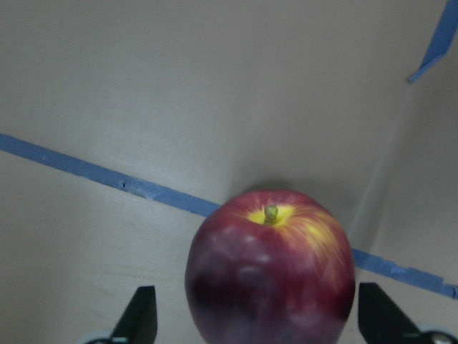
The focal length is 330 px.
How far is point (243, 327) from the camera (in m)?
0.136
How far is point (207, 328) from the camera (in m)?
0.146
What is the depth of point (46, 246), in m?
0.208
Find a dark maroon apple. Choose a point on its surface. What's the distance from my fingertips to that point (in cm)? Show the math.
Where the fingertips would meet: at (254, 292), depth ≈ 16.0 cm
Dark maroon apple: at (270, 273), depth ≈ 13.3 cm
Forward = object depth - fingertip depth = 13.3 - 16.0 = -2.7 cm
Right of the fingertips ≈ 0.4 cm
Down from the fingertips ≈ -1.7 cm
Distance = sqrt(forward^2 + right^2 + down^2) = sqrt((-2.7)^2 + 0.4^2 + (-1.7)^2) = 3.2 cm
